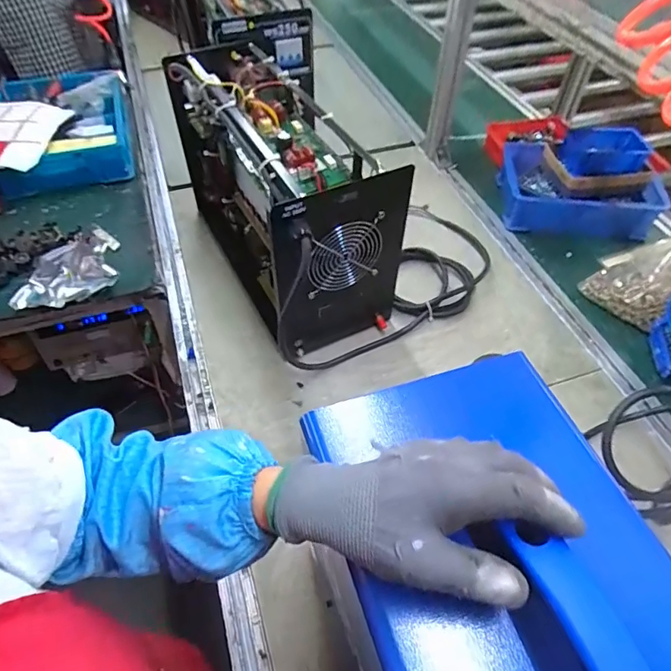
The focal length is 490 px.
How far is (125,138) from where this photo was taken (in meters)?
1.07

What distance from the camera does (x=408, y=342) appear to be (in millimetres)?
835

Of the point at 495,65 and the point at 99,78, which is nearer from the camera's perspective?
the point at 99,78

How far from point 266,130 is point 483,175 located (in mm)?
801

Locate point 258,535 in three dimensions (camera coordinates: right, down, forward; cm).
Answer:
(-4.9, 12.7, 31.2)

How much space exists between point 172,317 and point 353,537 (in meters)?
0.68

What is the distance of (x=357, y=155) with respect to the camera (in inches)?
26.05

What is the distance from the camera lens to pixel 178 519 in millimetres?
295

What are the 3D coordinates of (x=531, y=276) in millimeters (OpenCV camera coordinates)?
(380, -114, 952)

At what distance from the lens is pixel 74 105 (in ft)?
3.68

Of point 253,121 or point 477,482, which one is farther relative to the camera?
point 253,121

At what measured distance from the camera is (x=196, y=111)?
0.80 metres

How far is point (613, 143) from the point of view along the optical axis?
1025 millimetres

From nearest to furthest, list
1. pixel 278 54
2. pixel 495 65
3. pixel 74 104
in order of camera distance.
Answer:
pixel 278 54 → pixel 74 104 → pixel 495 65

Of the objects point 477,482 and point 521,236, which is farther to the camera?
point 521,236

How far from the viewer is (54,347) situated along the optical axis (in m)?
1.17

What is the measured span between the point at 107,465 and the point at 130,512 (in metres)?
0.04

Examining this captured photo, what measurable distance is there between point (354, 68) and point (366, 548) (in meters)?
1.20

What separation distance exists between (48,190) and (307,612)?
3.080 ft

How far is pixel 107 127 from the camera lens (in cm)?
104.9

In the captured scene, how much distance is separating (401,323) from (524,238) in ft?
1.21

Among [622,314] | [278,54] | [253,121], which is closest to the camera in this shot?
[253,121]

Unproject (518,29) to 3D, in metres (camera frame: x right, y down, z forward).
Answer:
(0.628, -1.047, 1.684)
